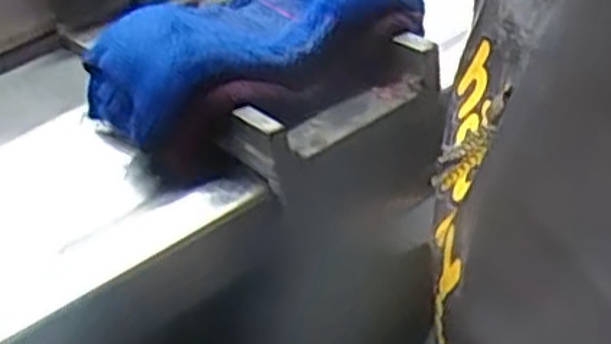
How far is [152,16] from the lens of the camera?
18.54 inches

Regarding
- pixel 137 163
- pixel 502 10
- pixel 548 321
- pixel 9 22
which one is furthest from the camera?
pixel 9 22

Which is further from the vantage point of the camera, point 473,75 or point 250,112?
point 250,112

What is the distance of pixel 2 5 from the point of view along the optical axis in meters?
0.602

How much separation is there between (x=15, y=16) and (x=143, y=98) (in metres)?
0.197

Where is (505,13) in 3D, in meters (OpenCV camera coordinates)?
(0.058, -0.046, 0.261)

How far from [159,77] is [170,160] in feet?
0.152

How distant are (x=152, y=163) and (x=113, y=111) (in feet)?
0.150

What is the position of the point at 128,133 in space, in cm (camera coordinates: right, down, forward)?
(-9.3, -2.1, 47.7)

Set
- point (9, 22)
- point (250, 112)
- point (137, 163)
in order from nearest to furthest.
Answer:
1. point (250, 112)
2. point (137, 163)
3. point (9, 22)

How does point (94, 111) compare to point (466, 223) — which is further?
point (94, 111)

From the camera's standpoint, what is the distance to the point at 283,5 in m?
0.477

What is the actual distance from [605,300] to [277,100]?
28.0 cm

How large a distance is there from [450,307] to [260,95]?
0.227 meters

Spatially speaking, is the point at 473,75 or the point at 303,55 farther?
the point at 303,55

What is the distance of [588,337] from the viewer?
17.0 centimetres

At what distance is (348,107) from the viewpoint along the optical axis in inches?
17.20

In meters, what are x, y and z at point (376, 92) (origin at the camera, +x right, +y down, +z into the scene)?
(0.035, -0.039, 0.444)

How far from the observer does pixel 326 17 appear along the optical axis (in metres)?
0.448

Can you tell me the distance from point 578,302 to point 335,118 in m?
0.265

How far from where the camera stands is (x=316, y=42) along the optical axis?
442 mm

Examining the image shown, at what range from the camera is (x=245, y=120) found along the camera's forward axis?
1.329 feet

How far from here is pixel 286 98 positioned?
43.4cm
